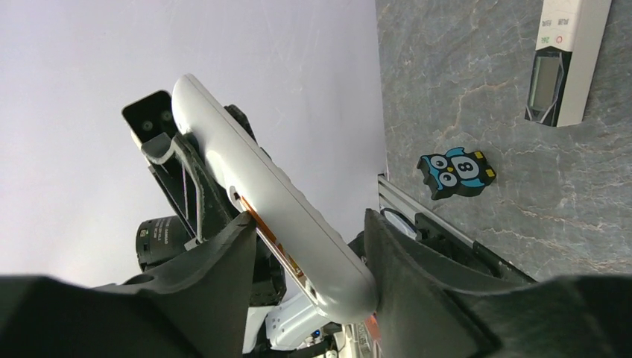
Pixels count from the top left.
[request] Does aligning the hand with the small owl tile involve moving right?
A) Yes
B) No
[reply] A
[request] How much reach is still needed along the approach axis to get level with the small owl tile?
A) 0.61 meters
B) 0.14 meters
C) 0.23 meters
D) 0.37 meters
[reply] B
